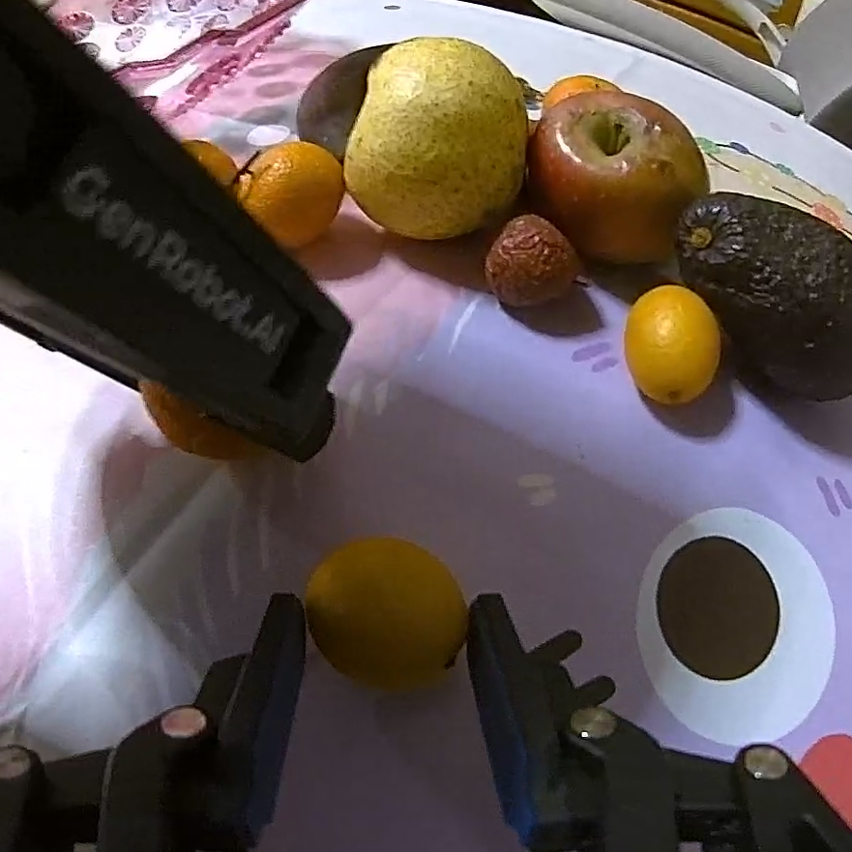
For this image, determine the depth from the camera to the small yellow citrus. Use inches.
4.4 inches.
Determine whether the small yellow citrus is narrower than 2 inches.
Yep.
